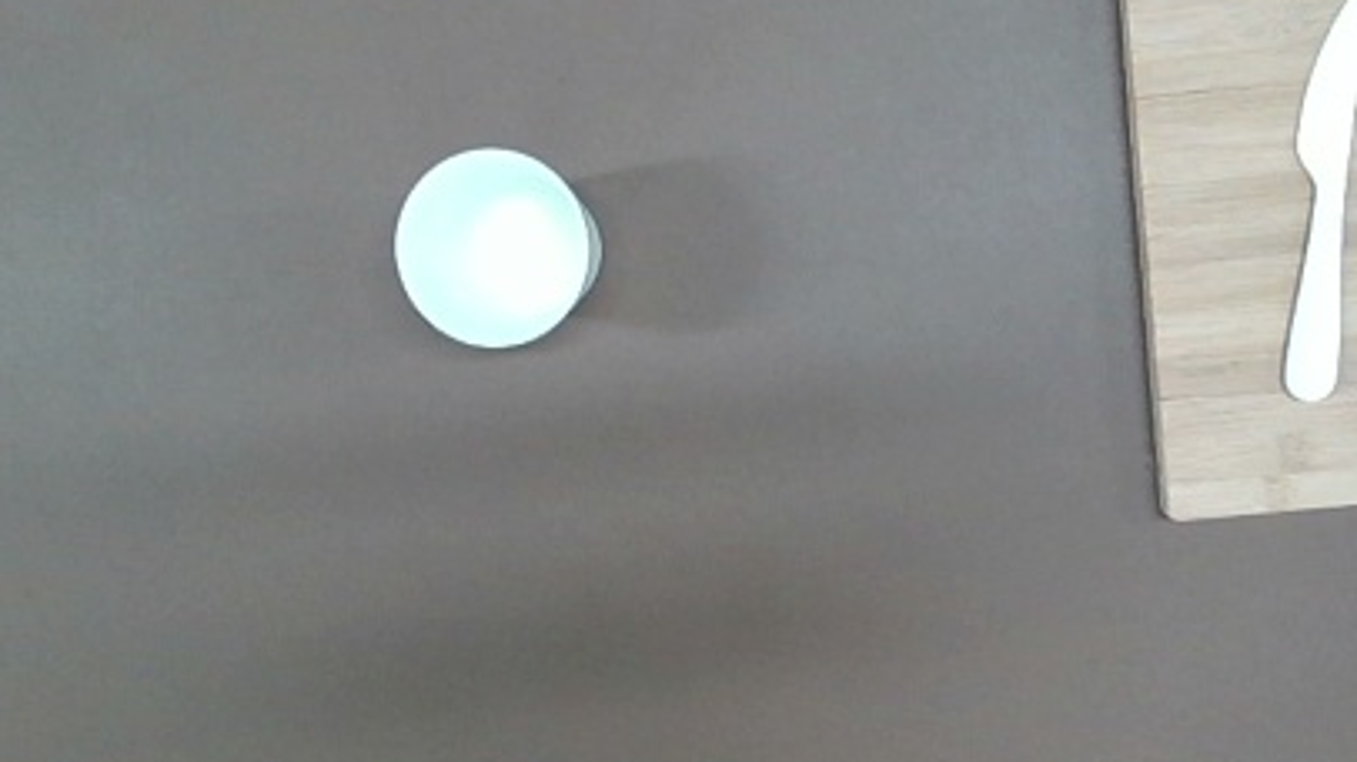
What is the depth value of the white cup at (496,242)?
518 mm.
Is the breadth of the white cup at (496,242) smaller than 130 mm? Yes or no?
Yes.
